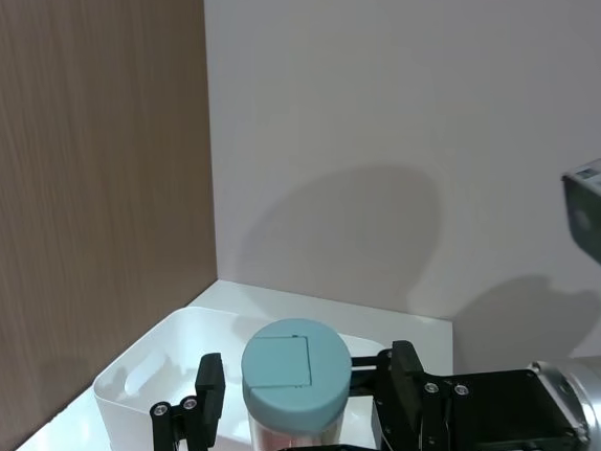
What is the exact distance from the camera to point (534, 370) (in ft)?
0.789

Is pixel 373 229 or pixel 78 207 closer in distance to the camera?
pixel 78 207

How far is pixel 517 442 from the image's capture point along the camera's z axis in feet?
0.675

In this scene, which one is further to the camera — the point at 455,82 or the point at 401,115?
the point at 401,115

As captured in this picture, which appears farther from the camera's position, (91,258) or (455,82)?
(455,82)

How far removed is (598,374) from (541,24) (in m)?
0.534

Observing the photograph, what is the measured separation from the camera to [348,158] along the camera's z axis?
2.372ft

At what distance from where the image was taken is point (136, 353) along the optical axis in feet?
1.613

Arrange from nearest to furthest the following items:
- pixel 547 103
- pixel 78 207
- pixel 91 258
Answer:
pixel 78 207 < pixel 91 258 < pixel 547 103

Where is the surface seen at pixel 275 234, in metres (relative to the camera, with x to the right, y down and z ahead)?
(-0.049, 0.019, 0.823)

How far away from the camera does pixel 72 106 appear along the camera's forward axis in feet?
1.630

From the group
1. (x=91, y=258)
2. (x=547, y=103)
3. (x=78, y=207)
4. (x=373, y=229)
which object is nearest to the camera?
(x=78, y=207)

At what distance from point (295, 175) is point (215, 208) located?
19.6cm

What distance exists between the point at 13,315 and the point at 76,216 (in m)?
0.138

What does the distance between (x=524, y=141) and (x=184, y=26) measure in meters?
0.569

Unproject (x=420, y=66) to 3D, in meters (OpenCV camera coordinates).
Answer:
(0.185, -0.246, 0.638)

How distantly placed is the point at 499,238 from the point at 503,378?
50.2 centimetres

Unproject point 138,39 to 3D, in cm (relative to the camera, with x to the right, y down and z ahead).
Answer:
(-23.1, -26.6, 58.0)

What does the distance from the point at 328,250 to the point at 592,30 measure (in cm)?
51.8

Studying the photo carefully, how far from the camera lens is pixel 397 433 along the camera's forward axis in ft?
0.680

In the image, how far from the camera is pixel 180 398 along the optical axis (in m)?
0.562

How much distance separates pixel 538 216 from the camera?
660 mm

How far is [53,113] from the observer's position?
1.555ft
